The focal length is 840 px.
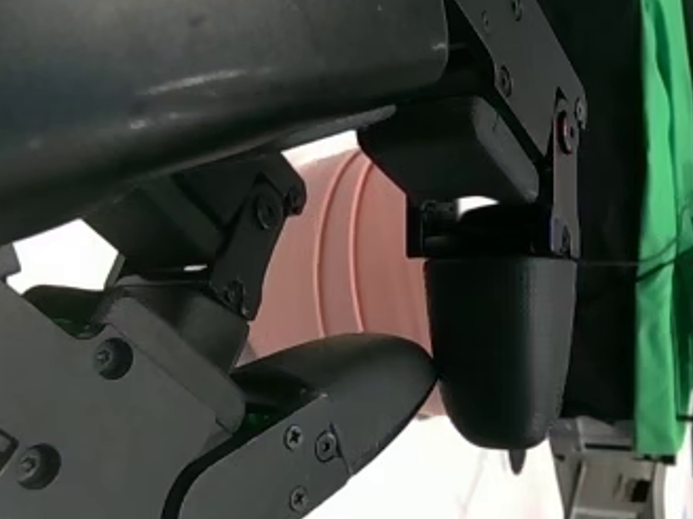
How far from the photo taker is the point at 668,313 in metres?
1.070

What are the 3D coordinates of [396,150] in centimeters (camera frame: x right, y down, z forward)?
(0.7, -1.5, 12.0)

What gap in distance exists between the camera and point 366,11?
83 millimetres

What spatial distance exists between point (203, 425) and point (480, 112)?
0.055 m

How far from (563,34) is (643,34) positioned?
9.1 cm

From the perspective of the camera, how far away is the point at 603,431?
1.172 meters

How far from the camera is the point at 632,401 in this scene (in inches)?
44.46

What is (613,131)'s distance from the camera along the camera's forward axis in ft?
3.254

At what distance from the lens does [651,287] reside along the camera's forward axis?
1062mm

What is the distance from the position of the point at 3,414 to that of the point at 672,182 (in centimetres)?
108.7

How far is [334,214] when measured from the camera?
340 millimetres

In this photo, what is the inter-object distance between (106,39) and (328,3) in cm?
2.2

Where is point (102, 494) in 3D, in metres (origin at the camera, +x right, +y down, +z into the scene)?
(-0.024, 0.024, 0.087)

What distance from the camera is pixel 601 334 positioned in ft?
3.672

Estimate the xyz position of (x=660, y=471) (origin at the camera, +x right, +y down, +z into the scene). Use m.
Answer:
(0.484, 0.330, 1.232)

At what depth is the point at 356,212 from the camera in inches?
13.16

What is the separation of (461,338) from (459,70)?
4.1cm
